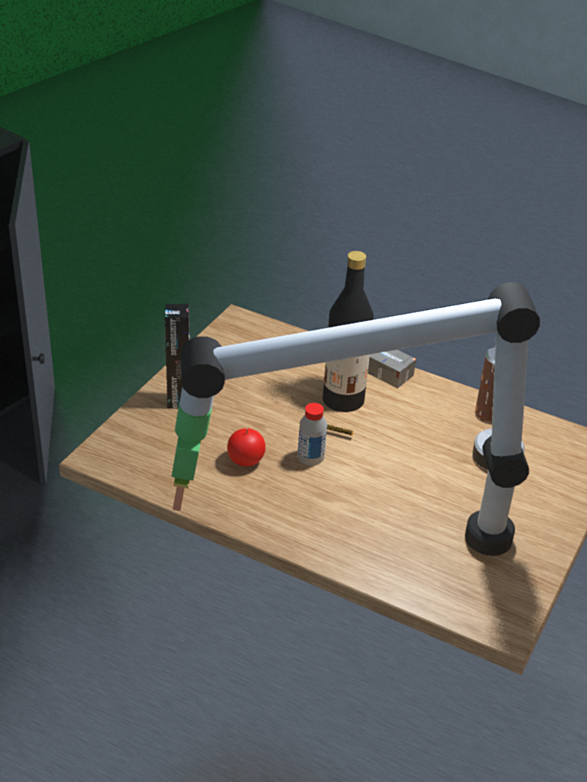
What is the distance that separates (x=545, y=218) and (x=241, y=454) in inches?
107.38

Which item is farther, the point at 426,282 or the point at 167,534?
the point at 426,282

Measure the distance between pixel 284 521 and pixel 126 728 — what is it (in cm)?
89.1

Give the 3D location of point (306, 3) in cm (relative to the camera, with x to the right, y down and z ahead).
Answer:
(6.8, -197.4, 583.5)

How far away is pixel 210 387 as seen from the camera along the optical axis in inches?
58.89

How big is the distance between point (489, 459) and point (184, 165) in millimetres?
3052

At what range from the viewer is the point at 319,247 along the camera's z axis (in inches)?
159.20

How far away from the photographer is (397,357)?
2.104 meters

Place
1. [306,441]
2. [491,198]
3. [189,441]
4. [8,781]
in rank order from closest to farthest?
[189,441] → [306,441] → [8,781] → [491,198]

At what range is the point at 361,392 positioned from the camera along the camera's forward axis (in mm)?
2024

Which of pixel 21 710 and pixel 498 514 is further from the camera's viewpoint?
pixel 21 710

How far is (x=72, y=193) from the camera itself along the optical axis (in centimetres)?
426.7

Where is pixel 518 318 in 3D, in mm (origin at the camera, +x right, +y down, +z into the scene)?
(294, -94, 1499)

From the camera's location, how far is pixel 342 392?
79.06 inches

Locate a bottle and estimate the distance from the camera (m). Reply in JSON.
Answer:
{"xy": [352, 371], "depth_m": 1.980}

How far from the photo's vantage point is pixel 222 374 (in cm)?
148.4

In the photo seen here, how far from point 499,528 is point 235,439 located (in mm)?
450

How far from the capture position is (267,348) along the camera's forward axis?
4.910 feet
